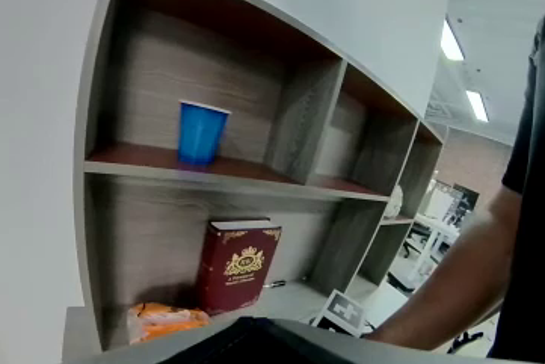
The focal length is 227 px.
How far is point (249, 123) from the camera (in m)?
0.41
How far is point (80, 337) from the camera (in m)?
0.33
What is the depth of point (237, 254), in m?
0.45
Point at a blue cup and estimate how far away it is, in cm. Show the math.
Pixel: (204, 130)
Edge pixels: (179, 131), (220, 141)
Apparent size = sqrt((220 - 179)**2 + (141 - 131)**2) = 42 px
Actual size ~ 5.5 cm
Depth = focal length * actual size / apparent size = 227 * 5.5 / 42 = 29.7 cm
